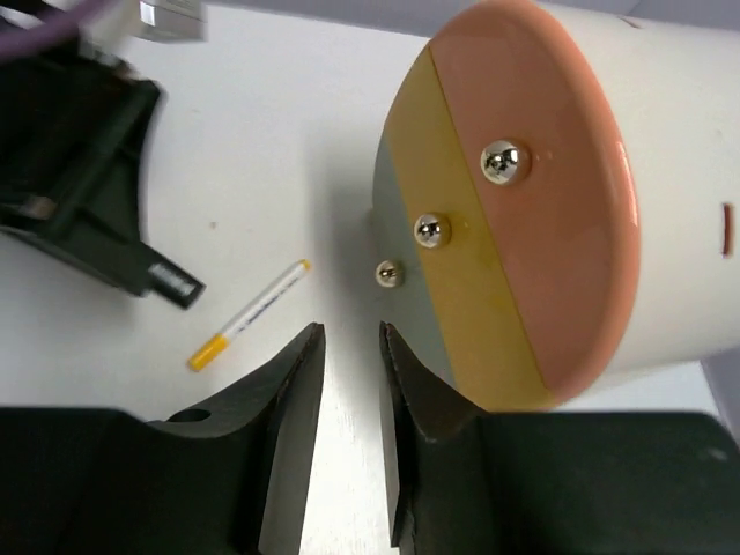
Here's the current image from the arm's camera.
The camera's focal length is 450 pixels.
Could you estimate how far the spot at pixel (242, 349) is from the camera (mm)? Just the number. -> 351
What's the range from the camera to the spot at pixel (532, 29) (mm)? Just the number. -> 197
Range to the spot at pixel (127, 355) (mm)? Just the number. -> 326
For the spot at pixel (204, 180) and the spot at pixel (230, 516), whose distance to the camera is larger? -> spot at pixel (204, 180)
For this image, determine the depth of the spot at pixel (101, 220). [mm] Just the number. -> 235
